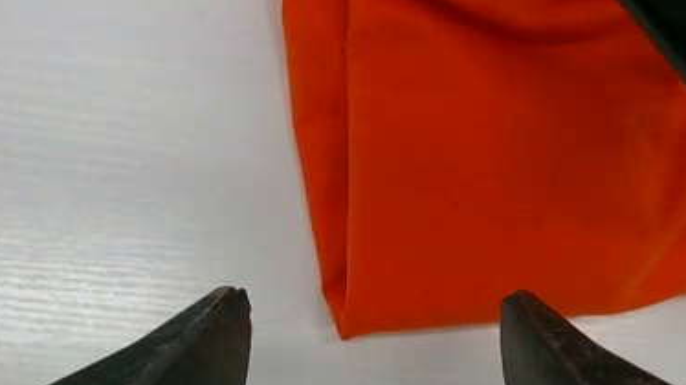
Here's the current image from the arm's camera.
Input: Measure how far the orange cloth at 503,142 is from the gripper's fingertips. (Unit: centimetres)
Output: approximately 12.5cm
